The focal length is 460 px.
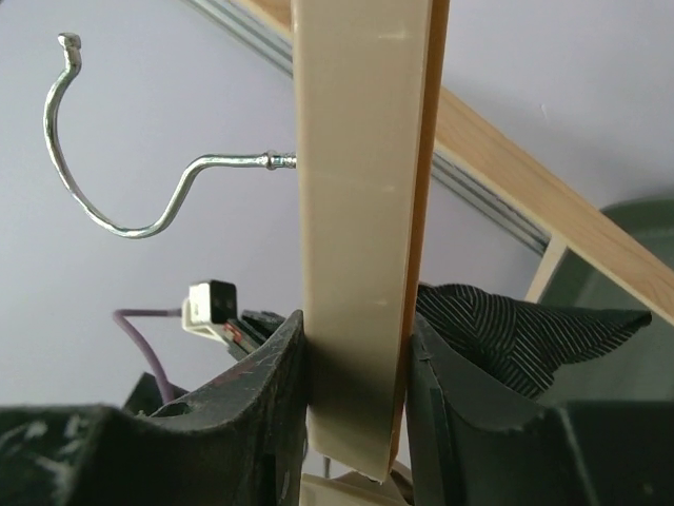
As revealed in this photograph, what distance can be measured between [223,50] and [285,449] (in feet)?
2.486

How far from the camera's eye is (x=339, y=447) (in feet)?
0.443

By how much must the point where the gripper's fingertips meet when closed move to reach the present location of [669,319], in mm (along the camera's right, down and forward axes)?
(189, 18, 104)

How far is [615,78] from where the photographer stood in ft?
1.572

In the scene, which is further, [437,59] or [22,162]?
[22,162]

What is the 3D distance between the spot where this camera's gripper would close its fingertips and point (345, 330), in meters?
0.037

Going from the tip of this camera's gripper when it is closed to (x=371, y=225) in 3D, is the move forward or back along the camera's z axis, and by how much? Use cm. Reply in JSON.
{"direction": "back", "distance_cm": 5.3}

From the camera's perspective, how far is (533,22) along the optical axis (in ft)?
1.557

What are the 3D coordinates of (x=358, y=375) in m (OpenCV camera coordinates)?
(0.006, 0.032, 0.118)

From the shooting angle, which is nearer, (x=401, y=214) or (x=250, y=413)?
(x=250, y=413)

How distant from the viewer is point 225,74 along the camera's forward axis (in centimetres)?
73.9

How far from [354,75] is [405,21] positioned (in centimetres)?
1.2

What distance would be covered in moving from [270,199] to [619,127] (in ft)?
1.669

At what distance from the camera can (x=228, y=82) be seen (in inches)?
29.10

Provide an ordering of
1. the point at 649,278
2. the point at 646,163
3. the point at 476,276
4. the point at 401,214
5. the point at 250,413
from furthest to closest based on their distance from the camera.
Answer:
the point at 476,276 → the point at 646,163 → the point at 649,278 → the point at 401,214 → the point at 250,413

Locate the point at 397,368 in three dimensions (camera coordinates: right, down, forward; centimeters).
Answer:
(1.5, 2.9, 11.3)

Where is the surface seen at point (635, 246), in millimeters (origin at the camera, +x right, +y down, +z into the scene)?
(169, -4, 242)

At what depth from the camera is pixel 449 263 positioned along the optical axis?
82.8 centimetres

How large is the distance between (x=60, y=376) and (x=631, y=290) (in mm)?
712

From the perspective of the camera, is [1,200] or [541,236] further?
[541,236]

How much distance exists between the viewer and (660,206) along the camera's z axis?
0.564 meters

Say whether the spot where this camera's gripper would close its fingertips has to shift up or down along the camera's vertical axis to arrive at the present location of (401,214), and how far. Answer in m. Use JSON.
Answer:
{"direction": "up", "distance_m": 0.029}

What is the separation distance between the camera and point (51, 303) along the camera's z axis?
0.667 m

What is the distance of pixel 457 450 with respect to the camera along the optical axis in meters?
0.068

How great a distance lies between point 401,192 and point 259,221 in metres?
0.668

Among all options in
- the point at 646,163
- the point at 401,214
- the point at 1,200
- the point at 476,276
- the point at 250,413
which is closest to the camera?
the point at 250,413

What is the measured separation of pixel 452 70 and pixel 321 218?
1.921ft
